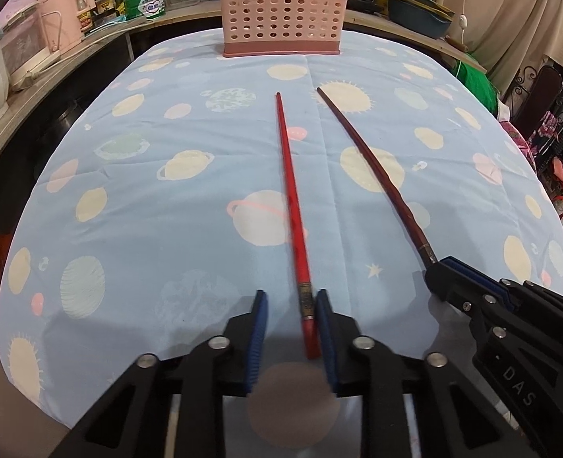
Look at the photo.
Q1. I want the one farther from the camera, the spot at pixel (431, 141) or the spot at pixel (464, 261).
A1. The spot at pixel (431, 141).

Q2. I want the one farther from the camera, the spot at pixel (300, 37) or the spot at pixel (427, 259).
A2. The spot at pixel (300, 37).

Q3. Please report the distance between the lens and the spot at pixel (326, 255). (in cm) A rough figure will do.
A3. 14 centimeters.

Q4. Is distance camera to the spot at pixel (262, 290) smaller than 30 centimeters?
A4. Yep.

